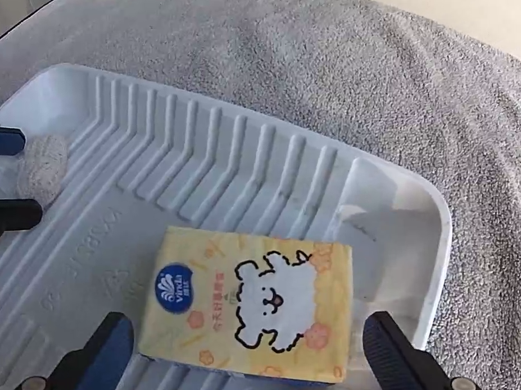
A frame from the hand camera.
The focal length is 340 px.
Input: How long do you think the yellow tissue pack is? I need it in millimetres. Just the number.
Output: 71
